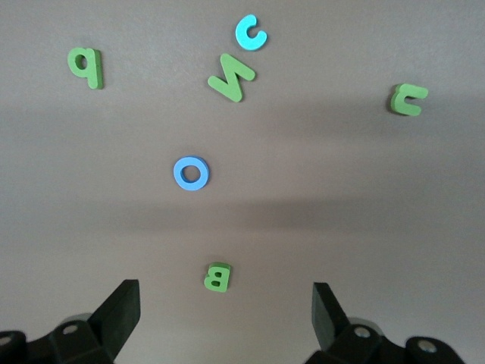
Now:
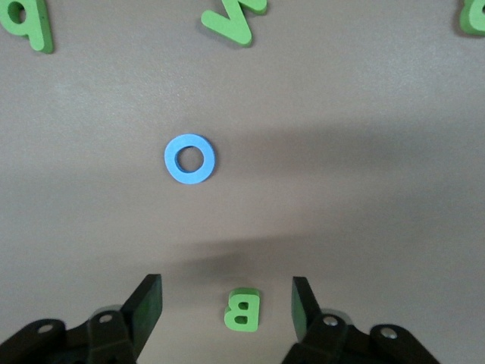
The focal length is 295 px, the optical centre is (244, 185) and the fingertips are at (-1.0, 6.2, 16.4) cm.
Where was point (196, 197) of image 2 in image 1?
[193, 199]
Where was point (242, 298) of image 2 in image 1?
[217, 269]
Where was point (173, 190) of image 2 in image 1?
[177, 192]
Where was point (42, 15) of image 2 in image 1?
[97, 64]
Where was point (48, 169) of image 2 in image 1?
[86, 169]
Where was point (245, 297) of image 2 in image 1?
[219, 269]
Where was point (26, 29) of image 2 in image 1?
[86, 74]
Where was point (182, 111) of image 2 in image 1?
[188, 140]
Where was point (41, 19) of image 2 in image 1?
[96, 67]
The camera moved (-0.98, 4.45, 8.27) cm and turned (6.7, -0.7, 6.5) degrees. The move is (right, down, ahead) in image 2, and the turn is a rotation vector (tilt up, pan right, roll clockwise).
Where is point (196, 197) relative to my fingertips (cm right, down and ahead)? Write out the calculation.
Same point in image 1: (193, 199)
Lens distortion: small
With the camera's turn undone = (193, 199) rotated by (-6.7, 0.7, -6.5) degrees = (200, 239)
Shift in y = 239 - 197 = 42 px
Pixels from centre = 239 - 185 = 54 px
Depth = (focal length × move down - pixels from centre × move ahead) / shift = (295 × 4.45 - 54 × 8.27) / 42 = (1312.75 - 446.58) / 42 = 866.17 / 42 = 20.6 cm
Right of the camera = (x - centre x) × depth / focal length = (196 - 244) × 20.6 / 295 = -3.4 cm
Down from the camera = (y - centre y) × depth / focal length = (197 - 185) × 20.6 / 295 = 0.8 cm
Offset = (right, down, depth) - fingertips = (-3.4, 0.8, 20.6) - (-1.0, 6.2, 16.4) = (-2.4, -5.4, 4.2) cm
Is that point where the fingertips would close? no
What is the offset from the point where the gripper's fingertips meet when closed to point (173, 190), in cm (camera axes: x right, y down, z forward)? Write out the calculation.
Same point in image 1: (177, 192)
Lens distortion: small
With the camera's turn undone = (177, 192) rotated by (-6.7, 0.7, -6.5) degrees = (183, 234)
Shift in y = 234 - 190 = 44 px
Pixels from centre = 234 - 185 = 49 px
Depth = (focal length × move down - pixels from centre × move ahead) / shift = (295 × 4.45 - 49 × 8.27) / 44 = (1312.75 - 405.23) / 44 = 907.52 / 44 = 20.6 cm
Right of the camera = (x - centre x) × depth / focal length = (173 - 244) × 20.6 / 295 = -5.0 cm
Down from the camera = (y - centre y) × depth / focal length = (190 - 185) × 20.6 / 295 = 0.3 cm
Offset = (right, down, depth) - fingertips = (-5.0, 0.3, 20.6) - (-1.0, 6.2, 16.4) = (-4.0, -5.9, 4.2) cm
Is that point where the fingertips would close? no
